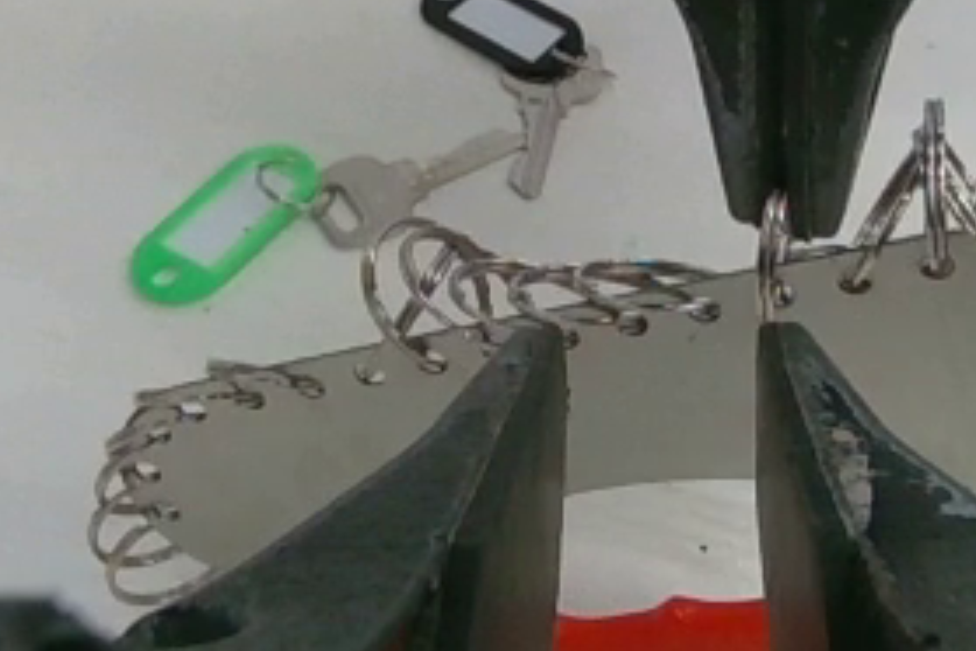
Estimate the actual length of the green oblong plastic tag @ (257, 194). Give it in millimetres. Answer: Estimated 48 mm.
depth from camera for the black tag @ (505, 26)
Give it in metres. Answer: That's 0.350 m.
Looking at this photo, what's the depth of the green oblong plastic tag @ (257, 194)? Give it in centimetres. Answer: I'd estimate 30.7 cm.
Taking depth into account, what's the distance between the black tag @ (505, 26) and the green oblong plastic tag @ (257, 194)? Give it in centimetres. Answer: 7.9 cm
